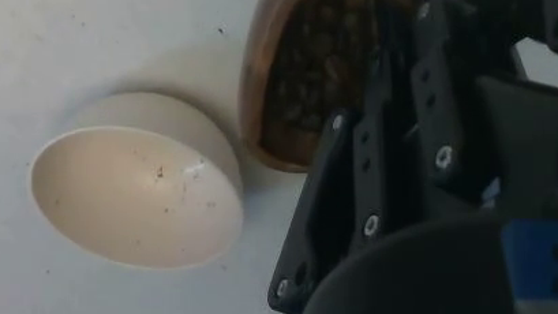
Operator: What would you say the width of the bowl near (141, 183) is?
1: 3 centimetres
2: 12 centimetres
3: 6 centimetres
4: 23 centimetres
Robot: 2: 12 centimetres
Operator: What depth does the camera see the bowl near (141, 183) at?
1: 51 centimetres
2: 72 centimetres
Robot: 1: 51 centimetres
